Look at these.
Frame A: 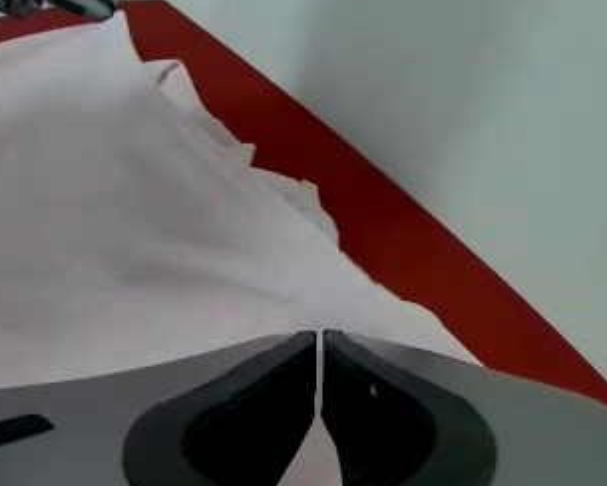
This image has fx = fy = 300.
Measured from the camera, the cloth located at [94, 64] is 271 millimetres away.
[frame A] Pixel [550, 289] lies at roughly 189 millimetres from the camera.
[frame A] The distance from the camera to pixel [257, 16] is 331 millimetres.
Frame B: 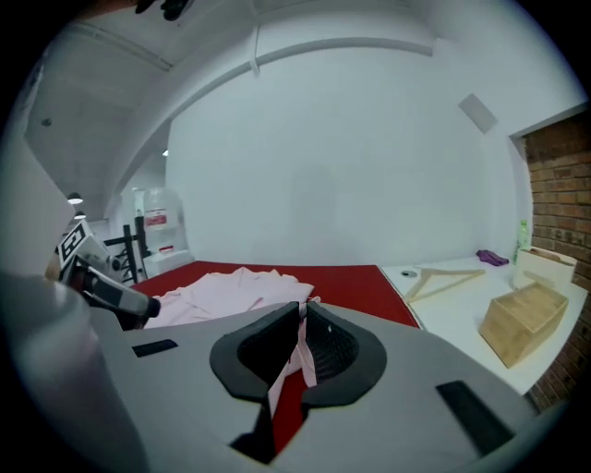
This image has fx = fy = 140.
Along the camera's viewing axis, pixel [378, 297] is 353 millimetres out.
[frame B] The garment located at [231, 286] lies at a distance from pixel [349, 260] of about 518 millimetres.
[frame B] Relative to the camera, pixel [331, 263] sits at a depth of 648 millimetres.
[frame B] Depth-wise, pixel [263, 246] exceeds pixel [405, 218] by 189 millimetres.
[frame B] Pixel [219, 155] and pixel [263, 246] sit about 635 millimetres from each other.
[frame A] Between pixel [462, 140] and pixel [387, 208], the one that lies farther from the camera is pixel [387, 208].
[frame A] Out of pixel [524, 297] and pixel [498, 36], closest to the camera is pixel [498, 36].
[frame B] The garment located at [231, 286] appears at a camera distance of 481 millimetres.
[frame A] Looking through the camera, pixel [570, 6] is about 105 millimetres away.
